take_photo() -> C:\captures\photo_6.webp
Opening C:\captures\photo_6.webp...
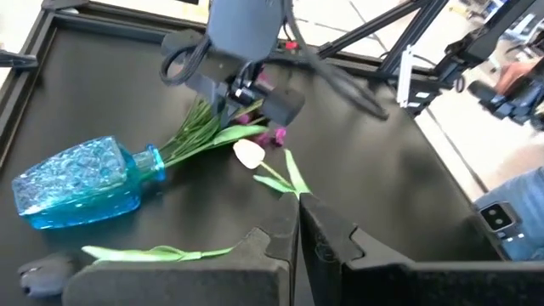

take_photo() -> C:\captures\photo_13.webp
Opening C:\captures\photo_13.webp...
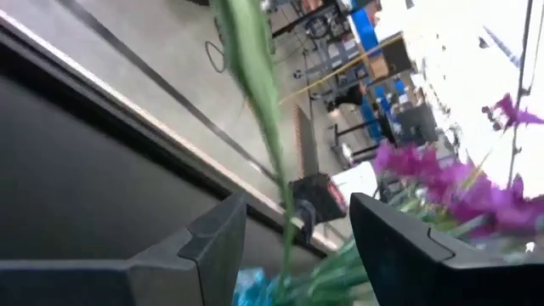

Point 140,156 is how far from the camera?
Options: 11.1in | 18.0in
11.1in
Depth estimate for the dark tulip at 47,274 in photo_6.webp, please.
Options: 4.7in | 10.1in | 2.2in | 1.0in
10.1in
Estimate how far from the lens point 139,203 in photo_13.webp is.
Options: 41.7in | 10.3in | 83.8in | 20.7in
10.3in
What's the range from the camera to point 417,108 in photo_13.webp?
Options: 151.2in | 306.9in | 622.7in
151.2in
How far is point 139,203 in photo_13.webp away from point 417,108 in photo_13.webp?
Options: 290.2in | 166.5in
166.5in
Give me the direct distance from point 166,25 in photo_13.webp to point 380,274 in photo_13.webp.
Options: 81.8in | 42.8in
81.8in
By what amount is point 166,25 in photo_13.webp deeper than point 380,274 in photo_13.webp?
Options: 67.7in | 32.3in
67.7in
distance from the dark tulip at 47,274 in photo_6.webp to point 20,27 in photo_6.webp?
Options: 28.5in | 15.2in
15.2in
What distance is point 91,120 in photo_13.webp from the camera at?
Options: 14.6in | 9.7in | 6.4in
9.7in
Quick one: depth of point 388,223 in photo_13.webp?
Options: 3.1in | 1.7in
3.1in
